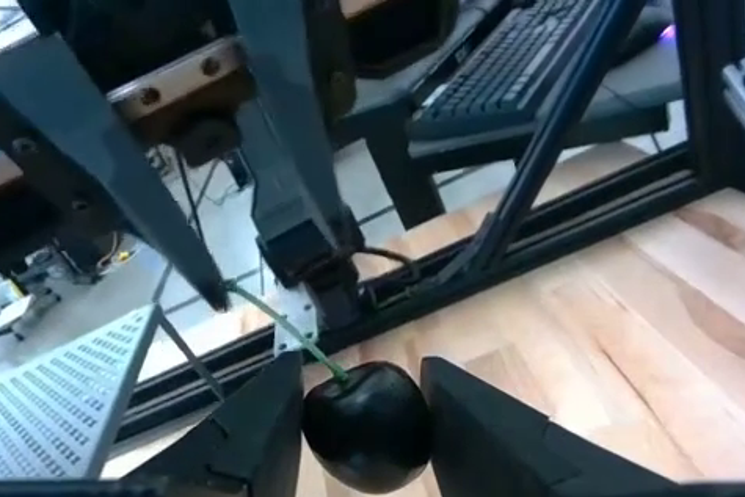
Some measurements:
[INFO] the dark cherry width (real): 22 mm
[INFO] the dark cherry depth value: 89 mm
